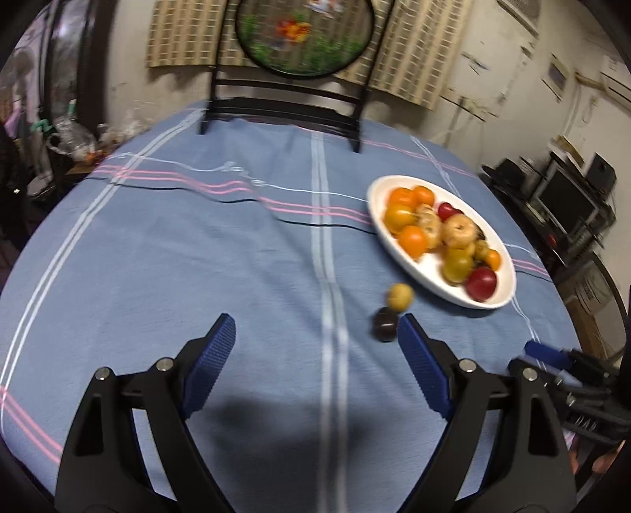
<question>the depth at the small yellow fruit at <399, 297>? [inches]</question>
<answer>roughly 8.6 in</answer>
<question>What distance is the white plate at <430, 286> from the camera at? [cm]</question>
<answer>roughly 22.7 cm</answer>
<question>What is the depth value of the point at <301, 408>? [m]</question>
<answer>roughly 0.146 m</answer>
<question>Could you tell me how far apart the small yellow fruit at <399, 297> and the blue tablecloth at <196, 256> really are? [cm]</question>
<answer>roughly 19.8 cm</answer>
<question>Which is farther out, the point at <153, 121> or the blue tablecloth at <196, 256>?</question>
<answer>the point at <153, 121></answer>
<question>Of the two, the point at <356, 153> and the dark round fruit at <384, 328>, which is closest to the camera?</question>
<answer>the dark round fruit at <384, 328></answer>
